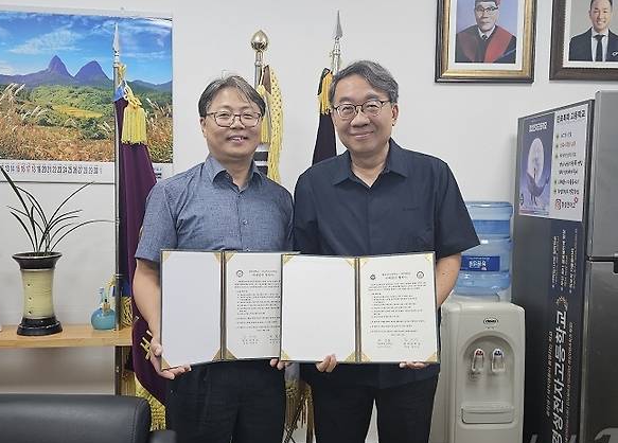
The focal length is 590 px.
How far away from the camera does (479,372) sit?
89.9 inches

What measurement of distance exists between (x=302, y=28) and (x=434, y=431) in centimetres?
183

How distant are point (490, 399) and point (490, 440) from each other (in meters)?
0.15

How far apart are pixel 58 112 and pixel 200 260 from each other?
4.41ft

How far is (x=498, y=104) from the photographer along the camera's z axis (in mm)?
2754

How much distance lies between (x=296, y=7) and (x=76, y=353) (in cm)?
183

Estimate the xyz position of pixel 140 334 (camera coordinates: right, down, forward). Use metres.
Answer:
(-0.65, 0.43, 2.24)

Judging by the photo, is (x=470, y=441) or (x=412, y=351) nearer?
(x=412, y=351)

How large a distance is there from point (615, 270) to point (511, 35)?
1219mm

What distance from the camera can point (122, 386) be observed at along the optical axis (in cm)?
248

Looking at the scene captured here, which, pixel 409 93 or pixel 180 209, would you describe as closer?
pixel 180 209

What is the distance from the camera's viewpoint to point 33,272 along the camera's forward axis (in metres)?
2.32

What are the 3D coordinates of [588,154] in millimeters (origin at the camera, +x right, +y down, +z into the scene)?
(967, -232, 2054)

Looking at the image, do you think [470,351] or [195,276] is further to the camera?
[470,351]

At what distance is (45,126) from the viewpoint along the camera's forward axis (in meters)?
2.52

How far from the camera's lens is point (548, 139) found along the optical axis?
2.36 metres

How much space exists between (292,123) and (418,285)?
4.09 ft

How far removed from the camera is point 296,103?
8.73 ft

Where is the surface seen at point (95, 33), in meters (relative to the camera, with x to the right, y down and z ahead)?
(-0.92, -0.81, 2.53)

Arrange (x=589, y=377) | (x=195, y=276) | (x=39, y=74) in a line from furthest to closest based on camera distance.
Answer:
(x=39, y=74)
(x=589, y=377)
(x=195, y=276)

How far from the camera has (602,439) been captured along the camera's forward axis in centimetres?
210

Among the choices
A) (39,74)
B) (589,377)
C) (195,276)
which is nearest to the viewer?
(195,276)

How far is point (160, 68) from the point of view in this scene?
2.57 m
